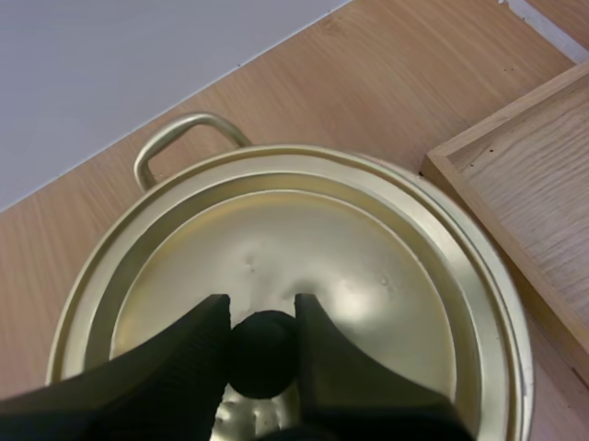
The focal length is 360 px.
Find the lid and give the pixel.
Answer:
[368,266]

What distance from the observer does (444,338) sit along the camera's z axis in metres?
0.13

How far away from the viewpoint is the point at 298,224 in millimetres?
149

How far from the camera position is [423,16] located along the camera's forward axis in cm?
26.2

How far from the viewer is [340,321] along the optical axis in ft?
0.45

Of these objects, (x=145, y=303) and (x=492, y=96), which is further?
(x=492, y=96)

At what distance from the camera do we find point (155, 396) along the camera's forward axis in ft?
0.22

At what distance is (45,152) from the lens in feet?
0.83

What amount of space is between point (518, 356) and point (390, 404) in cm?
9.6

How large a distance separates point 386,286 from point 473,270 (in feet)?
0.11

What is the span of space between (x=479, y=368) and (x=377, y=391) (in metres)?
0.09

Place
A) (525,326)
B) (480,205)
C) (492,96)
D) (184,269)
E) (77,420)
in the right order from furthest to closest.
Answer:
(492,96) → (480,205) → (184,269) → (525,326) → (77,420)

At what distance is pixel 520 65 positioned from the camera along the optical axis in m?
0.24

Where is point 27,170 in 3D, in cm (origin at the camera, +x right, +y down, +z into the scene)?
(-20.0, -3.6, 25.9)

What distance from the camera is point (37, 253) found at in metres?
0.26

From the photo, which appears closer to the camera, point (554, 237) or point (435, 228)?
point (435, 228)

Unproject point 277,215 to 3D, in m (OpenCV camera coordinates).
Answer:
(-0.010, -0.002, 0.150)

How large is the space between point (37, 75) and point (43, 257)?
4.98 inches
